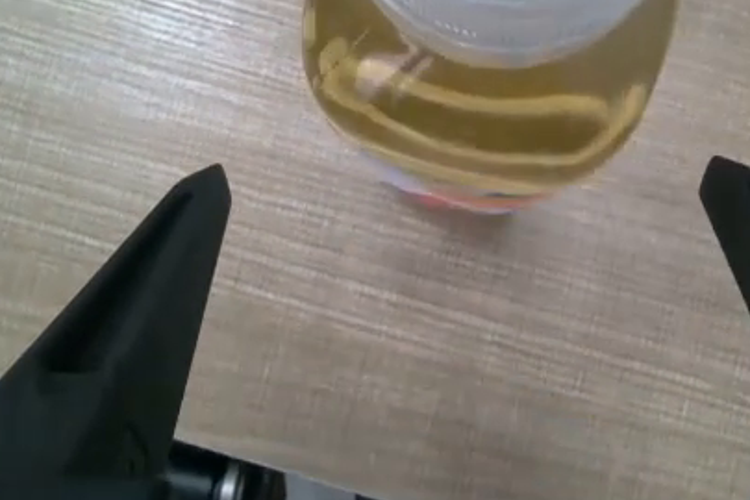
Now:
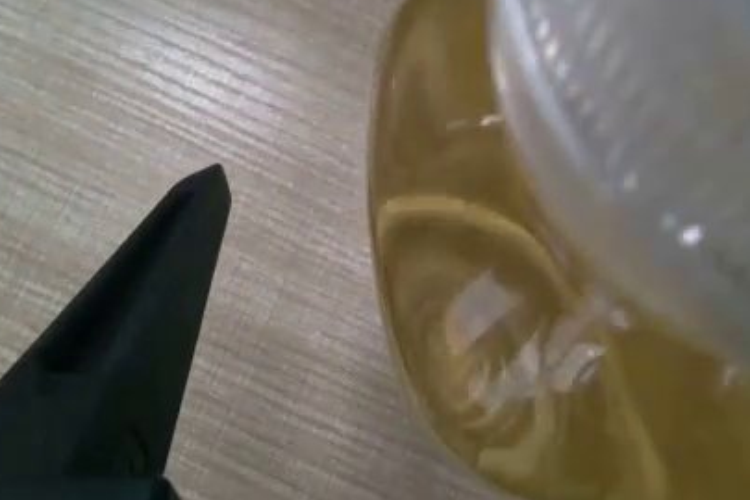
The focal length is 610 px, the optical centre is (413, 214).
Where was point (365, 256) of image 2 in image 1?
[300, 71]
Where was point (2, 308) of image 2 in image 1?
[18, 154]
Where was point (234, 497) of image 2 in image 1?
[225, 269]
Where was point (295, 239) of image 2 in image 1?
[242, 66]
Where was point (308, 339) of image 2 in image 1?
[264, 143]
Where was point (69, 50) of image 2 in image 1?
out of view
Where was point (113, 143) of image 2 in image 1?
[80, 9]
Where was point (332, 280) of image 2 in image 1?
[276, 94]
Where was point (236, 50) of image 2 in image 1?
out of view
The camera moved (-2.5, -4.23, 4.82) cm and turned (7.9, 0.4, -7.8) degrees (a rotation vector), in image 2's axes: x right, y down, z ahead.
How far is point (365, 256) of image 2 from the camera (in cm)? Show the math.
In image 1: (300, 71)
Lens distortion: small
Corrected for the turn = (300, 71) rotated by (-7.9, -0.4, 7.8) degrees = (313, 143)
Shift in y = 143 − 256 = -113 px
Pixels from centre = 143 − 214 = -71 px
Depth = (focal length × move down − pixels from centre × move ahead) / shift = (610 × (-4.23) − (-71) × 4.82) / (-113) = (-2580.3 − (-342.22)) / (-113) = -2238.08 / (-113) = 19.8 cm
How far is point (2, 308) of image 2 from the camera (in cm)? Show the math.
In image 1: (18, 154)
Lens distortion: small
Corrected for the turn = (18, 154) rotated by (-7.9, -0.4, 7.8) degrees = (22, 185)
Shift in y = 185 − 308 = -123 px
Pixels from centre = 185 − 214 = -29 px
Depth = (focal length × move down − pixels from centre × move ahead) / shift = (610 × (-4.23) − (-29) × 4.82) / (-123) = (-2580.3 − (-139.78)) / (-123) = -2440.52 / (-123) = 19.8 cm
